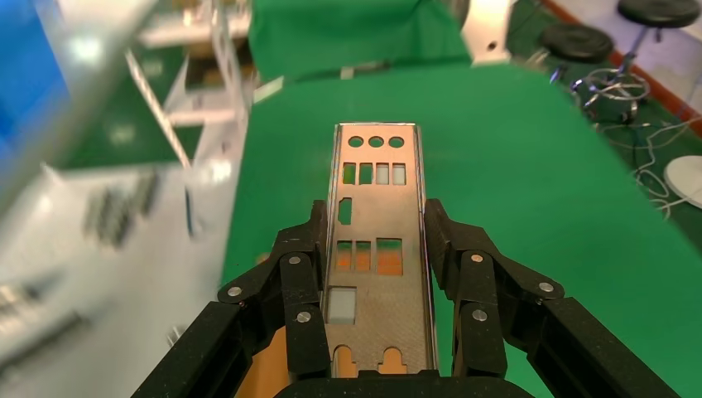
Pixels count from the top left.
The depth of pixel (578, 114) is 614 millimetres.
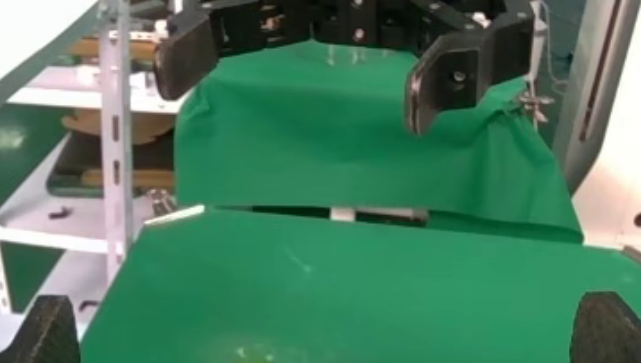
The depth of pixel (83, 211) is 1748 millimetres.
